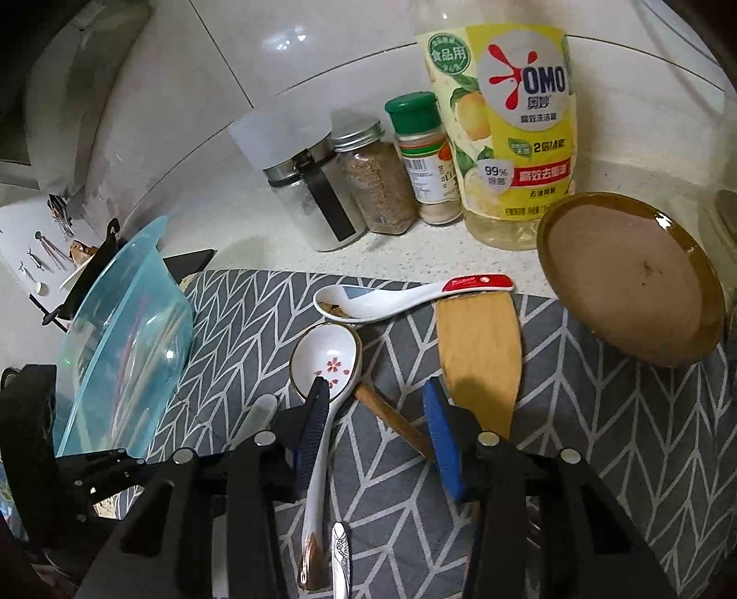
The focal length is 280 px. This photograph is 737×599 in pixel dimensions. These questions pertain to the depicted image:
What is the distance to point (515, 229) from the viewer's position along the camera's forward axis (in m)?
0.176

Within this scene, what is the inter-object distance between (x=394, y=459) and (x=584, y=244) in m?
0.180

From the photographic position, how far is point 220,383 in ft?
0.694

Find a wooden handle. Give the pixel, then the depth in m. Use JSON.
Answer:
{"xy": [391, 418], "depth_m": 0.148}

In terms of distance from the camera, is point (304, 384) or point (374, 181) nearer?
point (304, 384)

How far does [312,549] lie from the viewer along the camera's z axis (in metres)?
0.110

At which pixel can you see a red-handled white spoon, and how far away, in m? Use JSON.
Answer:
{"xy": [405, 295], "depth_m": 0.191}

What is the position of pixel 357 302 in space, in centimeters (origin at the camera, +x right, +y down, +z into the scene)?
(-1.3, -0.8, 20.0)

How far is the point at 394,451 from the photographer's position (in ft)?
0.457

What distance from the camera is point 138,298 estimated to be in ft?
0.588

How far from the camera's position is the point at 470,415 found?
91 millimetres

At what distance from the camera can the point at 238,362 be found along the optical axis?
0.711 ft

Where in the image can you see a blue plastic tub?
(125, 341)

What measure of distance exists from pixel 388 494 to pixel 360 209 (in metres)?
0.213

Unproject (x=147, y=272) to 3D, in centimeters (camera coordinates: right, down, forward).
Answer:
(-20.5, -3.7, 19.1)

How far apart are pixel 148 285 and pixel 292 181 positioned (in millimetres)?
161

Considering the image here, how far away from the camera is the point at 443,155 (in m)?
0.184

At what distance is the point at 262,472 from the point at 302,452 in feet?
0.047

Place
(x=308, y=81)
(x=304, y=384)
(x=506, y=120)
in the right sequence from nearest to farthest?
(x=506, y=120), (x=304, y=384), (x=308, y=81)

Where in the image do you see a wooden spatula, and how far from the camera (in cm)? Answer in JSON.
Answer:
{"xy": [480, 350], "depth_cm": 14.8}

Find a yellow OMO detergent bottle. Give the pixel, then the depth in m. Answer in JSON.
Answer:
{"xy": [516, 128], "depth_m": 0.116}

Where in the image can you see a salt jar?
[303,197]

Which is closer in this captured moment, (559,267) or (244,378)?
(559,267)
